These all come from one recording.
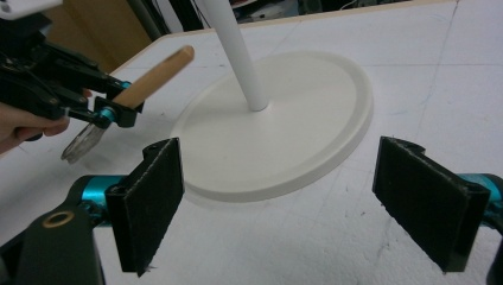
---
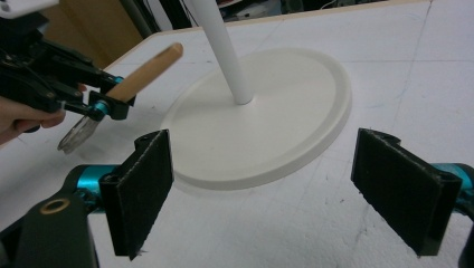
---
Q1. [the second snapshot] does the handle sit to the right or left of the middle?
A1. Left

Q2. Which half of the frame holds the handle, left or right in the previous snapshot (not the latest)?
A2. Left

